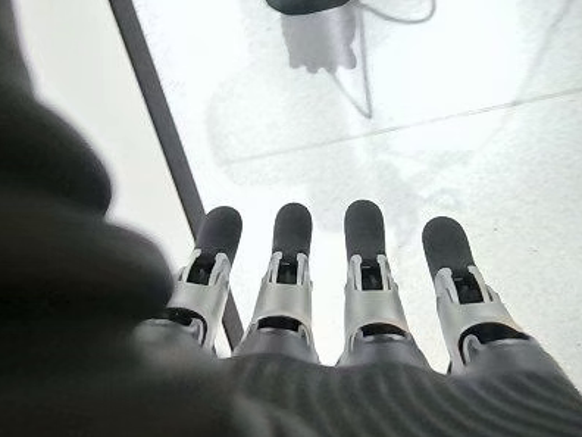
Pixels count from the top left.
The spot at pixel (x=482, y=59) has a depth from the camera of 50.2cm.
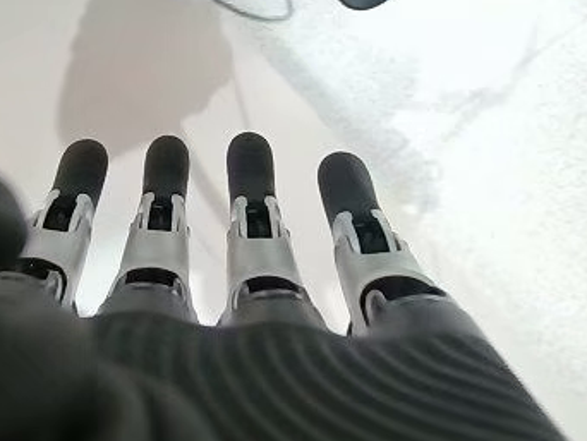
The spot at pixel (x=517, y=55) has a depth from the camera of 55.8cm.
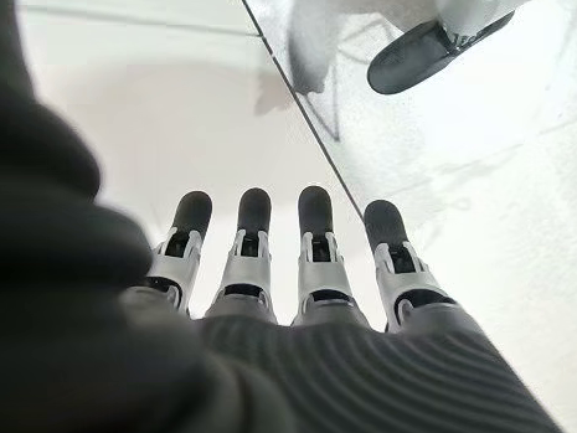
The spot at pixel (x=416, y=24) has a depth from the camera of 48.9cm.
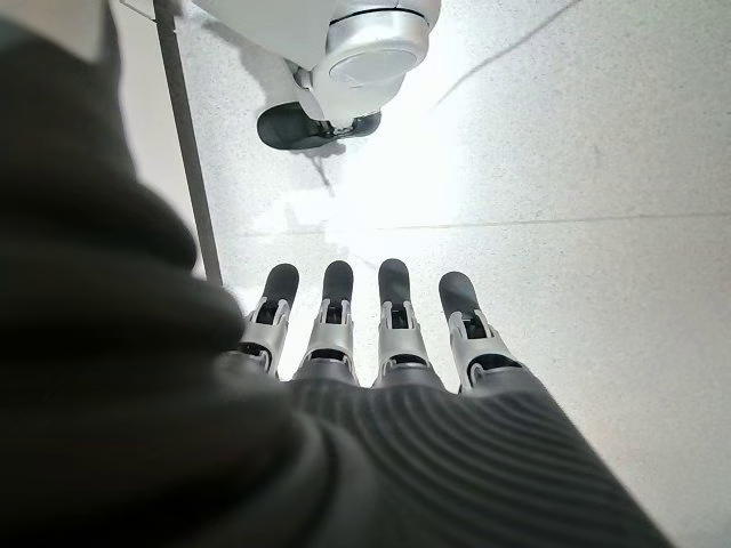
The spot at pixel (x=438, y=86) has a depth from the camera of 48.7cm.
